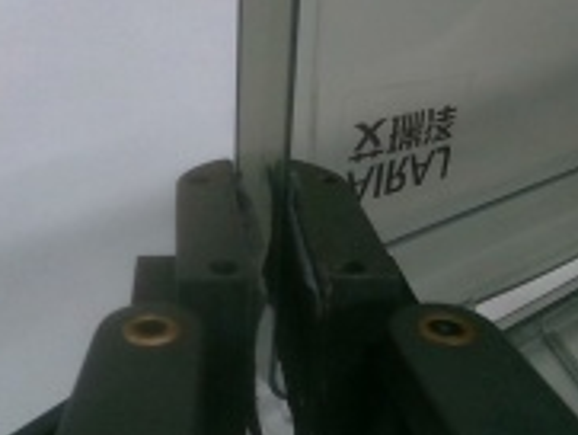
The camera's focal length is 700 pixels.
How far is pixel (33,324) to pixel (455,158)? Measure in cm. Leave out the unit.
10.4
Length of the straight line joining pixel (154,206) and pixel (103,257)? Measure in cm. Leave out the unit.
2.0
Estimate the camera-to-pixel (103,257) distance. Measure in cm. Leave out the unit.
15.3
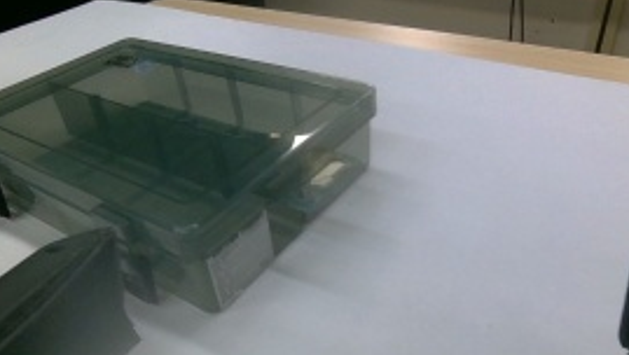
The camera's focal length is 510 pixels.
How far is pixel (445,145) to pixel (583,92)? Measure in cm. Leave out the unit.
11.4
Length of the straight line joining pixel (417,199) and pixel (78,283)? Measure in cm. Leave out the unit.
20.0
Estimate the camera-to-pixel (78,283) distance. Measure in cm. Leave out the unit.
7.4
